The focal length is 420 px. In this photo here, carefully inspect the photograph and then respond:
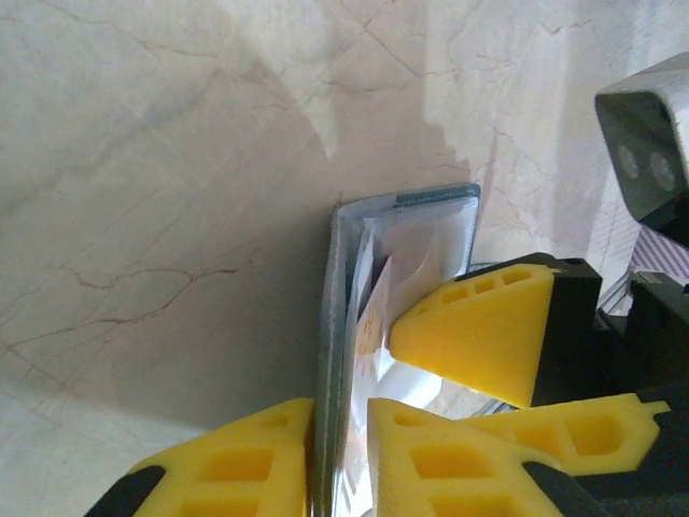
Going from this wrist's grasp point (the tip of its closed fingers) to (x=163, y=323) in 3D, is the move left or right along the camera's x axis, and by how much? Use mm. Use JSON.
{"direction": "left", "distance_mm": 42}

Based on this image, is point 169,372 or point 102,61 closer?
point 102,61

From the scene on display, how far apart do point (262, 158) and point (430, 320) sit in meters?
0.09

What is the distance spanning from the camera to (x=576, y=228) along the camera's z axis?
0.34 metres

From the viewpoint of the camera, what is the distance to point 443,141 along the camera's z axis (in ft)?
0.53

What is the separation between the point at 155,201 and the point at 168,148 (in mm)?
12

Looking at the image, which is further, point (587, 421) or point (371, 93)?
point (371, 93)

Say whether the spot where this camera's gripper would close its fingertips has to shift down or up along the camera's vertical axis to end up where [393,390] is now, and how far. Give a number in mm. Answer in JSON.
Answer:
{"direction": "down", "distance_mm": 19}

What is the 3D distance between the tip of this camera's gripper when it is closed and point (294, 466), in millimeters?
31

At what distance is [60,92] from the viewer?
0.237 feet

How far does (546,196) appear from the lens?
0.26 meters

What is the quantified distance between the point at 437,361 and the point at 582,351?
52 mm

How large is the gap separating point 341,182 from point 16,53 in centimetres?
8.1

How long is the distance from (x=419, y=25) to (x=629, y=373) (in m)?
0.13

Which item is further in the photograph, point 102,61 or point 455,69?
point 455,69

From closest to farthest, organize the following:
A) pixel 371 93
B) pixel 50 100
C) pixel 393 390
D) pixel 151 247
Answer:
pixel 50 100, pixel 151 247, pixel 371 93, pixel 393 390

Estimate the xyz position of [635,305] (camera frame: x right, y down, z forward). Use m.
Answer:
(0.093, 0.014, 0.131)

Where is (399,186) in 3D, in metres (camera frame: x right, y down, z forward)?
(0.022, -0.026, 0.150)

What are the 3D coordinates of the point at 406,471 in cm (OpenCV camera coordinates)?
(1.0, 3.1, 6.1)

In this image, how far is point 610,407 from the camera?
87mm

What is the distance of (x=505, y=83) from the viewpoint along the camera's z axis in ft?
0.60

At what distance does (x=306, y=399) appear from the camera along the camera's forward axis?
8.7cm

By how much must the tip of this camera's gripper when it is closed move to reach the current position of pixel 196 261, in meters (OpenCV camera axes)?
(-0.035, -0.035, 0.009)

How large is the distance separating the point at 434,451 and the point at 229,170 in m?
0.07

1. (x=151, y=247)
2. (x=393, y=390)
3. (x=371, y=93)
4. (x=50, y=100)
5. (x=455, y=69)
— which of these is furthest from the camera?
(x=393, y=390)

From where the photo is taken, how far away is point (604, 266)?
0.47 meters

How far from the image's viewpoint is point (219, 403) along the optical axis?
0.395ft
